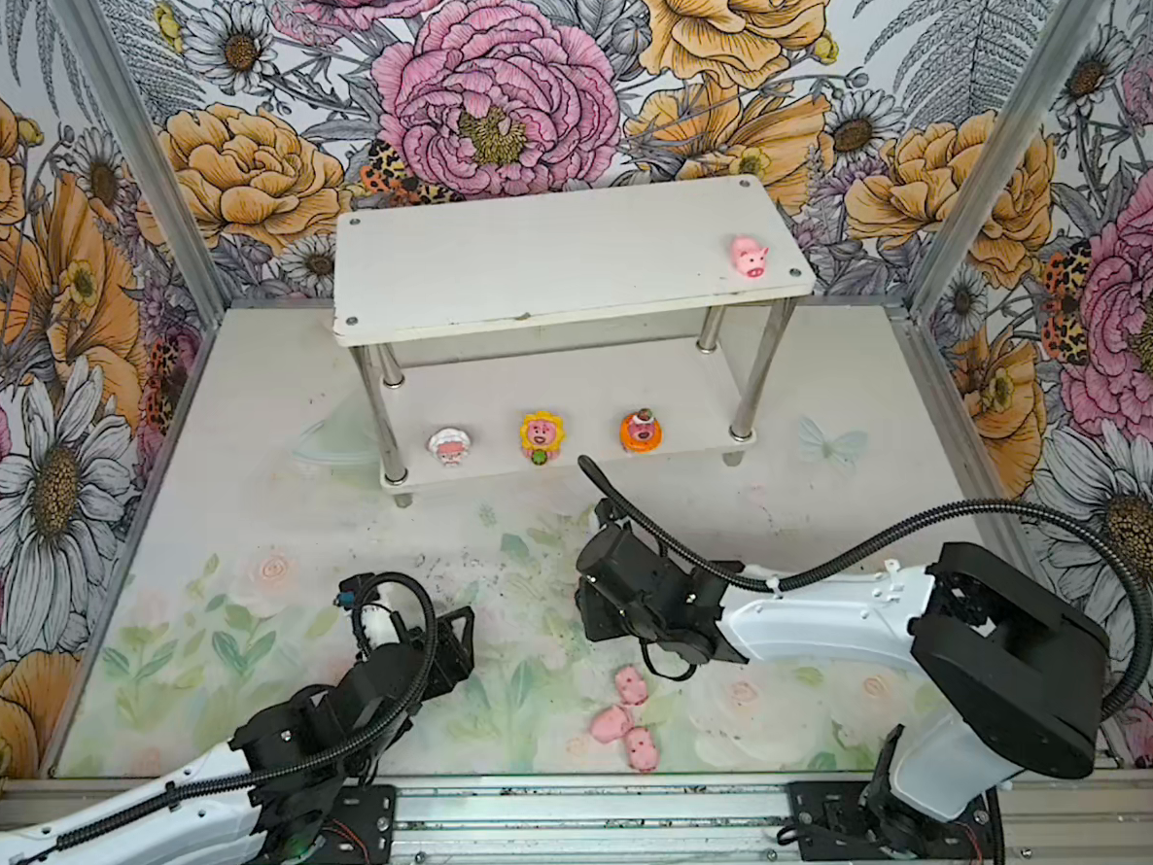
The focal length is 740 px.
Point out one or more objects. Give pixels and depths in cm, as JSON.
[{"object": "pink toy on orange donut", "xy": [642, 432], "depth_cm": 93.5}, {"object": "pink white hooded toy figure", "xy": [449, 444], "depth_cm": 90.9}, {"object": "pink toy with yellow flower", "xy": [541, 433], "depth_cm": 93.1}, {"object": "white two-tier shelf", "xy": [640, 326], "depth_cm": 121.1}]
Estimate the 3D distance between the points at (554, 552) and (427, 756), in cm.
27.6
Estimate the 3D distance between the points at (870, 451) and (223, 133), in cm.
101.4
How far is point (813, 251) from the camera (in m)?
1.210
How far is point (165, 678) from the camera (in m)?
0.843
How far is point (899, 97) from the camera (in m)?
1.005
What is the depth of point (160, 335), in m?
1.093
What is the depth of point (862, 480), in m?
1.025
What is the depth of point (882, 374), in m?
1.152
